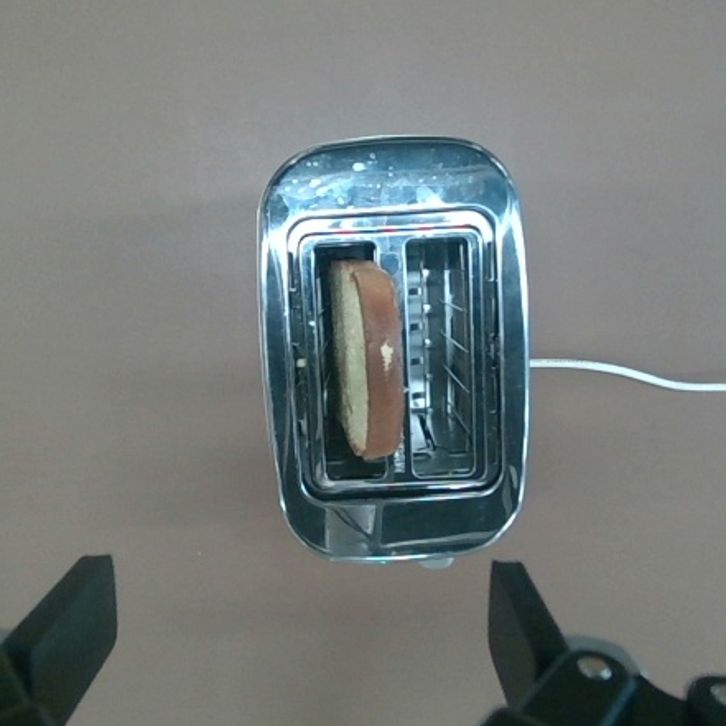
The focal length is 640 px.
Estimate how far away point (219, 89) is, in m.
0.523
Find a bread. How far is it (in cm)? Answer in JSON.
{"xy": [367, 323], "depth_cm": 31.2}
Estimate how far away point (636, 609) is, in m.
0.576
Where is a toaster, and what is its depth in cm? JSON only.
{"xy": [425, 208], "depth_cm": 35.4}
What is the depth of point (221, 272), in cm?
54.1
